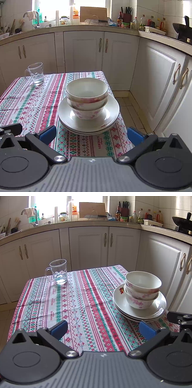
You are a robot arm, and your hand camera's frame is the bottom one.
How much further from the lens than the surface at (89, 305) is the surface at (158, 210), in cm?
64.3
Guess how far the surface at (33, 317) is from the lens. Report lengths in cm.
33.0
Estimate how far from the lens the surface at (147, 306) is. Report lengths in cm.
29.8
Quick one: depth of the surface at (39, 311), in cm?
35.3
